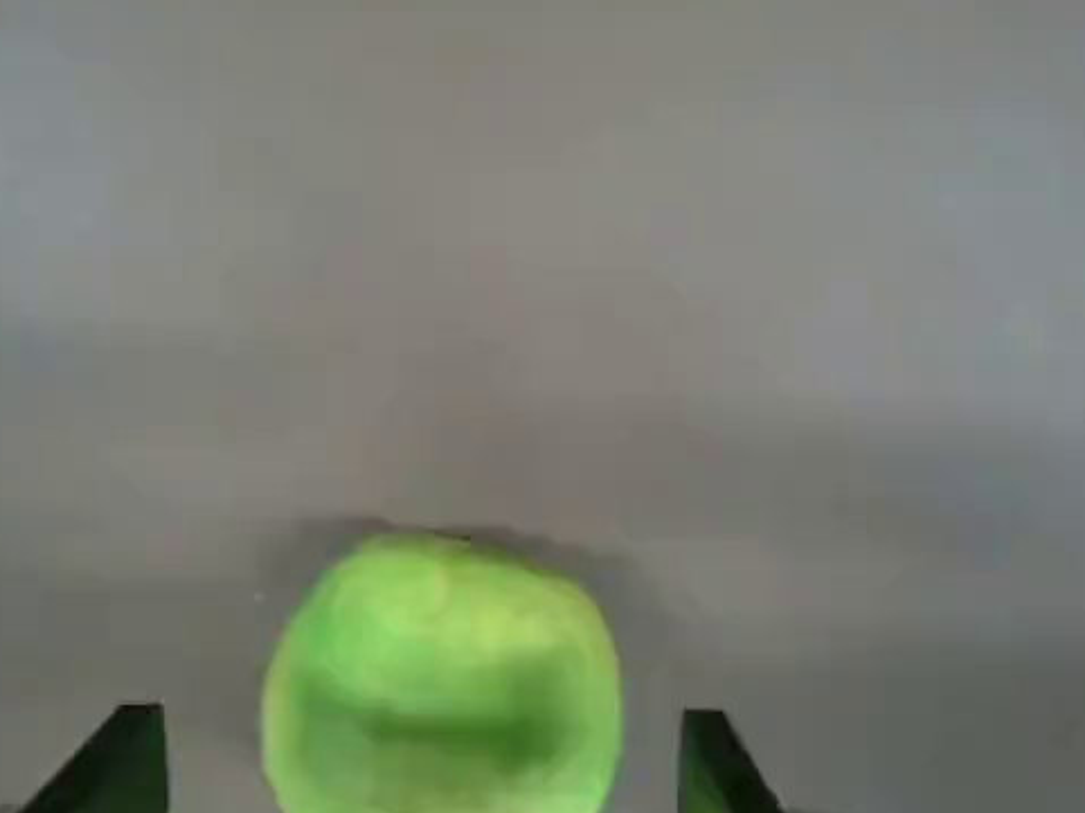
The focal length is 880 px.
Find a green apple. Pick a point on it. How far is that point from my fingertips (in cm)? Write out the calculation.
Where the fingertips would meet: at (428, 721), depth: about 15.6 cm
Green apple: at (442, 706), depth: about 17.7 cm
Ahead = object depth - fingertip depth = 17.7 - 15.6 = 2.1 cm
Right of the fingertips: about 0.2 cm
Down from the fingertips: about 0.4 cm
Total distance = sqrt(ahead^2 + right^2 + down^2) = sqrt(2.1^2 + 0.2^2 + 0.4^2) = 2.1 cm
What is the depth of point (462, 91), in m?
0.217
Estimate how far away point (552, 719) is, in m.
0.179
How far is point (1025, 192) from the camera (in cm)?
22.3
